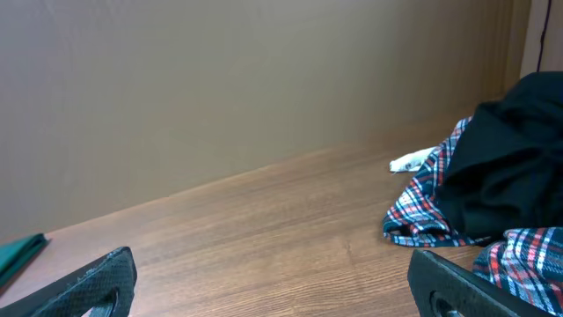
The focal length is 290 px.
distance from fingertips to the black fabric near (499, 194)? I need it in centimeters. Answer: About 29.6 centimeters from the black fabric near (499, 194).
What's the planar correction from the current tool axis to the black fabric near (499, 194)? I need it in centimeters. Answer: Shift 22.3 centimeters to the right and 8.2 centimeters down.
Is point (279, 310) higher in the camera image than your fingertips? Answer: No.
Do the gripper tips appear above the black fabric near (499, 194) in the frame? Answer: No.
